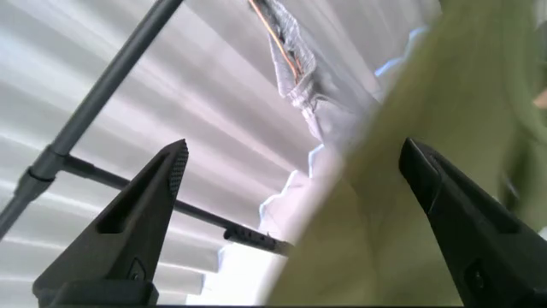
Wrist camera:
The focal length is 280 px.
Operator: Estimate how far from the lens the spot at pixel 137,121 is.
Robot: 1.01 metres or so.
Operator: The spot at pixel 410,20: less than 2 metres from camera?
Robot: yes
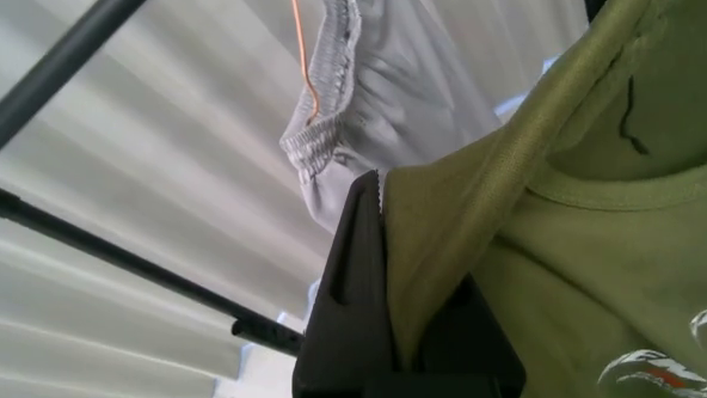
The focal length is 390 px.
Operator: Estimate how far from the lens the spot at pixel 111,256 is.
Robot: 0.45 metres or so.
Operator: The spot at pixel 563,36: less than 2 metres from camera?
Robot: yes
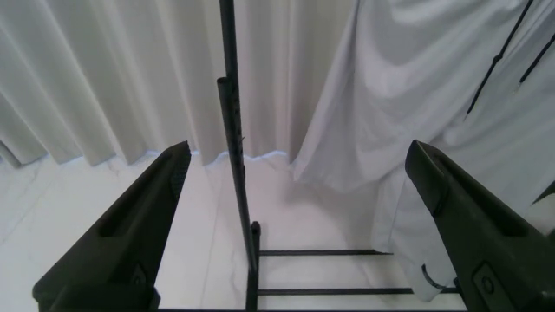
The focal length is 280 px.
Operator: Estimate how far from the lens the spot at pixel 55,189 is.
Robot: 1.26 metres or so.
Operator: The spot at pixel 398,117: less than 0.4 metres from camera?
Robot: no
